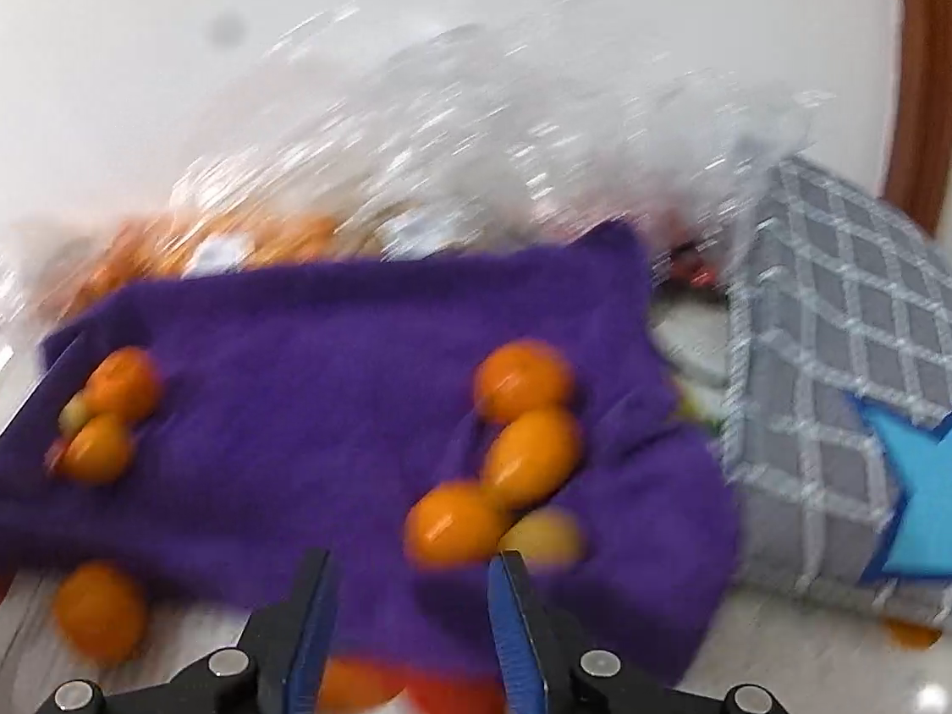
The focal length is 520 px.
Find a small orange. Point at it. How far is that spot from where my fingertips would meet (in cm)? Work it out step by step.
Where the fingertips would meet: at (414, 574), depth: about 12.9 cm
Small orange: at (534, 454), depth: about 19.1 cm
Forward = object depth - fingertip depth = 19.1 - 12.9 = 6.2 cm
Right of the fingertips: about 4.5 cm
Down from the fingertips: about -2.8 cm
Total distance = sqrt(forward^2 + right^2 + down^2) = sqrt(6.2^2 + 4.5^2 + (-2.8)^2) = 8.2 cm
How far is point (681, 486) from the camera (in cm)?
16.0
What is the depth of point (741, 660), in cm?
14.6
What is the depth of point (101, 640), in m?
0.158
